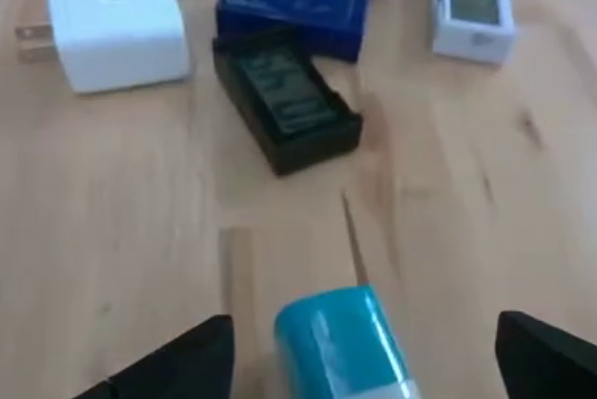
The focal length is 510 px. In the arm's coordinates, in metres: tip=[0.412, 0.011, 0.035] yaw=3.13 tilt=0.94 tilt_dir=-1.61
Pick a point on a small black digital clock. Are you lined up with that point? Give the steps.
Small black digital clock: pixel (303, 124)
Going straight down, the gripper lands at: (369, 370)
Offset right in the picture ≈ -0.019 m
Offset up in the picture ≈ 0.095 m
Picture right, in the arm's axes = (cos(yaw), sin(yaw)) = (cos(3.13), sin(3.13)) = (-1.000, 0.012)
Picture up, in the arm's axes = (-sin(yaw), cos(yaw)) = (-0.012, -1.000)
Move = offset right × picture right + offset up × picture up = -0.019 × (-1.000, 0.012) + 0.095 × (-0.012, -1.000) = (0.018, -0.095) m
Target = tip + move = (0.412, 0.011) + (0.018, -0.095) = (0.430, -0.084) m
Distance to move = √(0.018² + (-0.095)²) = 0.097 m
Lined up (within 0.02 m)? 0.097 ≥ 0.02, so no
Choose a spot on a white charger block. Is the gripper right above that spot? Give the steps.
White charger block: pixel (122, 49)
Going straight down, the gripper lands at: (369, 370)
Offset right in the picture ≈ -0.086 m
Offset up in the picture ≈ 0.118 m
Picture right, in the arm's axes = (cos(yaw), sin(yaw)) = (cos(3.13), sin(3.13)) = (-1.000, 0.012)
Picture up, in the arm's axes = (-sin(yaw), cos(yaw)) = (-0.012, -1.000)
Move = offset right × picture right + offset up × picture up = -0.086 × (-1.000, 0.012) + 0.118 × (-0.012, -1.000) = (0.085, -0.119) m
Target = tip + move = (0.412, 0.011) + (0.085, -0.119) = (0.497, -0.108) m
Distance to move = √(0.085² + (-0.119)²) = 0.146 m
Lined up (within 0.02 m)? 0.146 ≥ 0.02, so no
